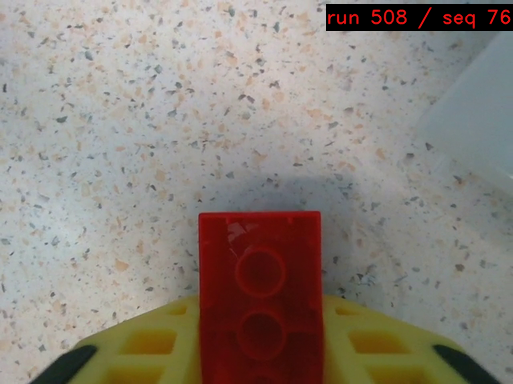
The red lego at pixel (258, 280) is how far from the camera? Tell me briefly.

Approximately 0.077m.

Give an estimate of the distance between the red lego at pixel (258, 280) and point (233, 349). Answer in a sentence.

I get 0.018m.

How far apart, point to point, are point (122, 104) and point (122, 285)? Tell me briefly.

Approximately 0.065m.

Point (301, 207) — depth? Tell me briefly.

Around 0.102m.

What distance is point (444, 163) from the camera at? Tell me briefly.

0.096m.

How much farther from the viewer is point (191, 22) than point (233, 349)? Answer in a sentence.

It's 0.033m deeper.

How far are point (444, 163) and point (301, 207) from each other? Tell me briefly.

Roughly 0.046m.

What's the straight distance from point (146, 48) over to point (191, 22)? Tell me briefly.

Just about 0.019m.

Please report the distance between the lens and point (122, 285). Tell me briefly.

0.110m, roughly.

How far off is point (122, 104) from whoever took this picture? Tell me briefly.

Depth: 0.113m.

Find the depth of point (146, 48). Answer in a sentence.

I'd estimate 0.112m.

